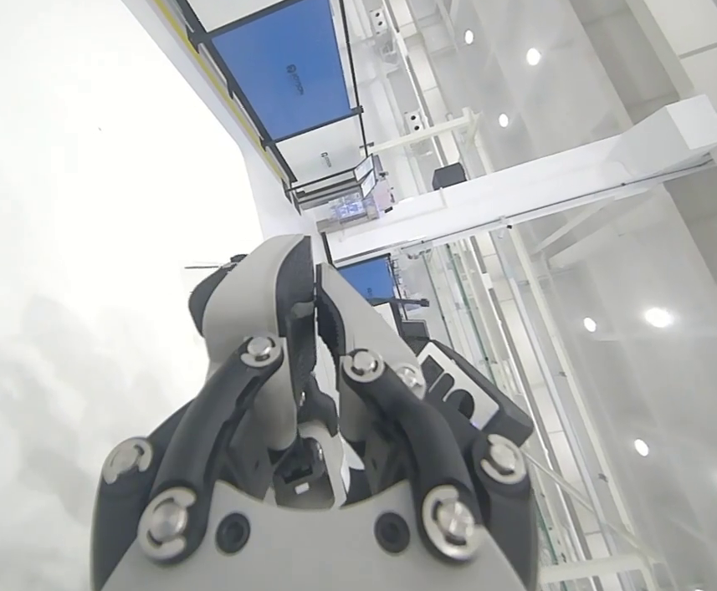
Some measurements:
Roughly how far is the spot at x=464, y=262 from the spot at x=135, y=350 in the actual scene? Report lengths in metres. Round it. Somewhere around 5.56 metres.
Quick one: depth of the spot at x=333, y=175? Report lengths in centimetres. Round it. Its depth is about 398 centimetres.
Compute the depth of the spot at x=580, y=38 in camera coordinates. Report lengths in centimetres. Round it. It's roughly 361 centimetres from the lens.
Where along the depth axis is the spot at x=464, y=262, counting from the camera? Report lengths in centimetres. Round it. Around 557 centimetres.
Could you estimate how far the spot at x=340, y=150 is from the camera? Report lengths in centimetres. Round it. 382 centimetres from the camera.
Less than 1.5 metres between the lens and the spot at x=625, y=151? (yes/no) no
